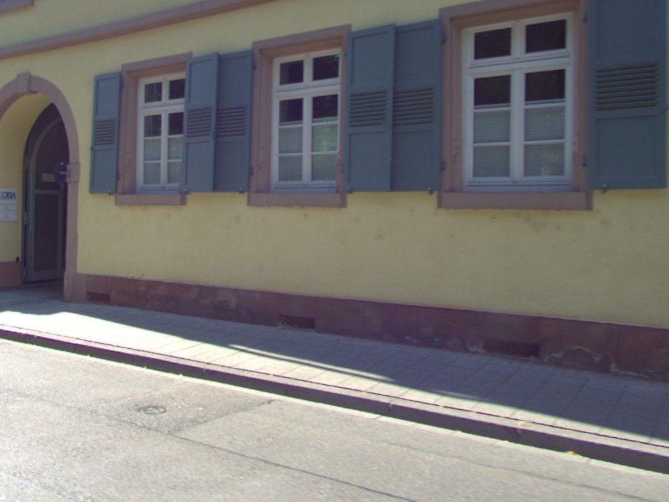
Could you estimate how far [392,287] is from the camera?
7654mm

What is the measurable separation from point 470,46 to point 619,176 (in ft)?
6.81

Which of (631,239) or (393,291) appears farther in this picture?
(393,291)

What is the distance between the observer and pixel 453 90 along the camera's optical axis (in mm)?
7257

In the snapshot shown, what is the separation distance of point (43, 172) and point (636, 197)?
1106 cm

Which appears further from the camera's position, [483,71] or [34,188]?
[34,188]

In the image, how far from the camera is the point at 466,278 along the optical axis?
286 inches

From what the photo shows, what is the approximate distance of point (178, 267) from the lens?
9.23 metres

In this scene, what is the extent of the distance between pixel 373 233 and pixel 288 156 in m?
1.77

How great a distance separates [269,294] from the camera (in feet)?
27.7

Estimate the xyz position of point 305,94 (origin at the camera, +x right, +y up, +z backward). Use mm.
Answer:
(-393, 1988, -8445)

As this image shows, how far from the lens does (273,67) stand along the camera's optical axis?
8.67 meters

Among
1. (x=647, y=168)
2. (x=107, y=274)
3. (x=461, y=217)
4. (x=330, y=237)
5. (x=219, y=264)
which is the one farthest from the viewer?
(x=107, y=274)

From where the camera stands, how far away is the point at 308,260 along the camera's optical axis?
8.17 metres

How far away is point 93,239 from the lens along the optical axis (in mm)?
10190

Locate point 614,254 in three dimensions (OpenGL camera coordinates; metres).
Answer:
(2.56, -0.02, -6.56)

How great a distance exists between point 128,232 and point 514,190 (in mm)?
5667

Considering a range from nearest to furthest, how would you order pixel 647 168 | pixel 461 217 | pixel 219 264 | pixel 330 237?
1. pixel 647 168
2. pixel 461 217
3. pixel 330 237
4. pixel 219 264

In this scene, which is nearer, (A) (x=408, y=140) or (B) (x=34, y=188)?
(A) (x=408, y=140)

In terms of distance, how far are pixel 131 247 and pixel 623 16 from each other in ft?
22.9

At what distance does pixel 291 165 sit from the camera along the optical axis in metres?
8.65

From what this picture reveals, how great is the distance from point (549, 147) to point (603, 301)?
159 centimetres

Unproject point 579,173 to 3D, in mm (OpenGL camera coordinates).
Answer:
(2349, 752, -6736)
